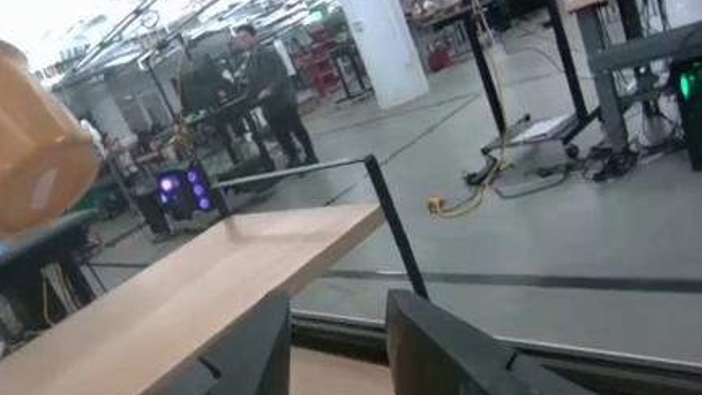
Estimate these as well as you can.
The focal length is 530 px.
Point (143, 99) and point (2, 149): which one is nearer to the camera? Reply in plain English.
Closer: point (2, 149)

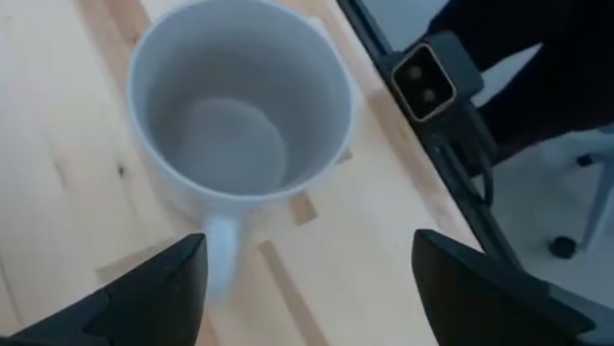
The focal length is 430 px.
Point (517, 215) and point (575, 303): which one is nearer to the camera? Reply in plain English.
Closer: point (575, 303)

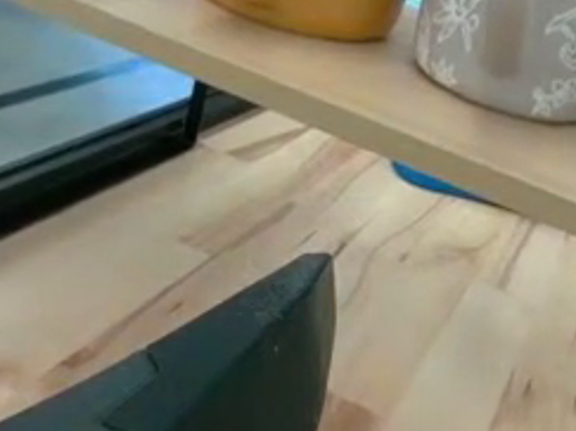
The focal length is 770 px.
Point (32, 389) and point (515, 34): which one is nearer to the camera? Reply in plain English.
Closer: point (515, 34)

